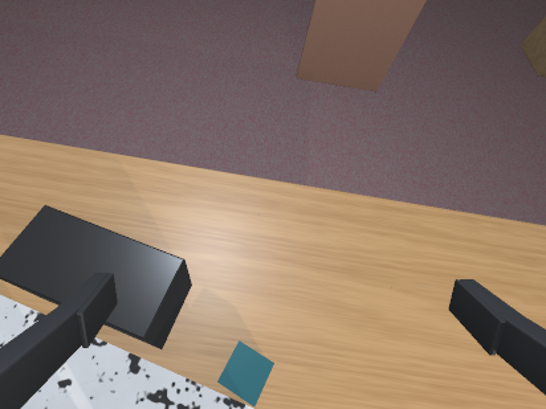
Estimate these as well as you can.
Right now, the surface at (135, 159) is 285 mm from the gripper tips.
Aiming the tool tip at the cube seen at (245, 373) without moving forward requires 15 mm to the left and 128 mm down.
When the surface at (374, 293) and the block seen at (86, 250) are compared by distance to the fingertips, the closer is the block seen at (86, 250).
The fingertips would draw level with the cube seen at (245, 373) after a forward move of 85 mm.
